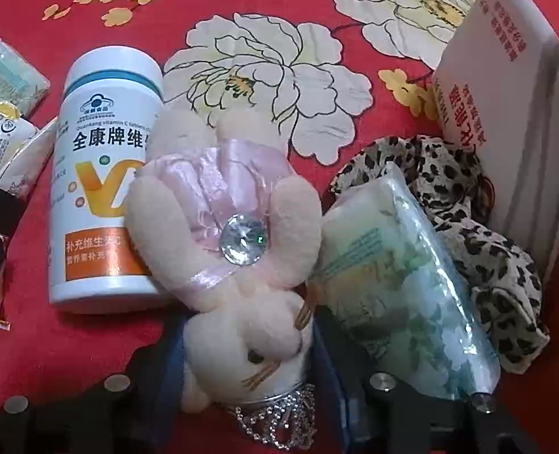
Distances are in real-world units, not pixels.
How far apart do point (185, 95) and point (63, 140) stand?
0.226 feet

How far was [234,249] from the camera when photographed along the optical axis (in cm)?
10.1

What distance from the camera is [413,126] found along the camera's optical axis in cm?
15.2

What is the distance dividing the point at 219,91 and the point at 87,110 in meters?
0.068

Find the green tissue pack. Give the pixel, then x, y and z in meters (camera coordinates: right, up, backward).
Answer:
[402, 289], at (0.033, -0.016, -0.087)

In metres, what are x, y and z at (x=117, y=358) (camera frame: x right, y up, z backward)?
(-0.059, -0.049, -0.112)

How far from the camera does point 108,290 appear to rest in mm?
92

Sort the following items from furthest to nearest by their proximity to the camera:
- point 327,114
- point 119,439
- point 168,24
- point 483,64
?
1. point 168,24
2. point 327,114
3. point 483,64
4. point 119,439

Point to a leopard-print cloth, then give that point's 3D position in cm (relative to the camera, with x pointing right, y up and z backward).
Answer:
[482,227], at (6.2, 0.0, -9.4)

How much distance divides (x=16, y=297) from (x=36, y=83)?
118mm

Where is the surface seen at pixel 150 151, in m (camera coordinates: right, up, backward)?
(-0.044, 0.026, -0.112)

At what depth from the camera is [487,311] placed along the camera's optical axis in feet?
0.252

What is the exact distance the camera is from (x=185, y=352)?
97mm

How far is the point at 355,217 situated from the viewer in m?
0.100

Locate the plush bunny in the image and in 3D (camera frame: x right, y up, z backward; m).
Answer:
[232,227], at (-0.014, 0.000, -0.101)

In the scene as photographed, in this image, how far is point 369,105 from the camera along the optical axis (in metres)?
0.155

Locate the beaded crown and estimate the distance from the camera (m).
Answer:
(277, 414), 0.096 m

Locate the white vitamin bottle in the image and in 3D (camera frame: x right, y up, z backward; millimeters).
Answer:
(104, 181), at (-56, 15, -102)

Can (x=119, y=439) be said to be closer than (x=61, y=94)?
Yes

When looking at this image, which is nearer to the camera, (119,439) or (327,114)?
(119,439)

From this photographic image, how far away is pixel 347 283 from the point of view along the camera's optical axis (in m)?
0.100
